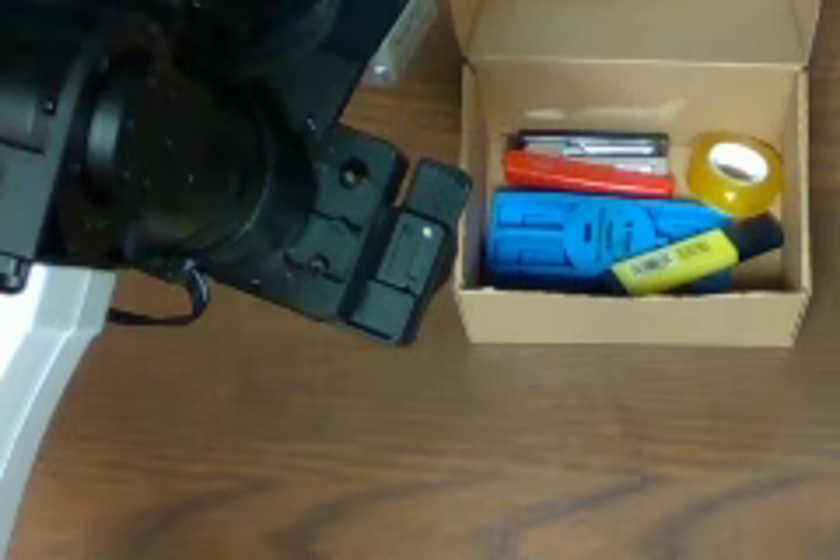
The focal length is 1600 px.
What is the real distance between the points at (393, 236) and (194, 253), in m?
0.074
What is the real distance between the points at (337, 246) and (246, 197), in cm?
4.7
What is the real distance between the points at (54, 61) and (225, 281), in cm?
18.5
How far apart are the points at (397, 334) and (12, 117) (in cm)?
20.3
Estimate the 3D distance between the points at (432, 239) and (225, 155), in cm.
9.3
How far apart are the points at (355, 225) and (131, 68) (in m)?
0.160
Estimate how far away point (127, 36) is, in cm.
38.3
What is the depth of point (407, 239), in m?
0.553
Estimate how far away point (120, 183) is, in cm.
38.6
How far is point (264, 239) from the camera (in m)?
0.523
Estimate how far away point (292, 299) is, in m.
0.537
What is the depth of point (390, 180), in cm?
53.7
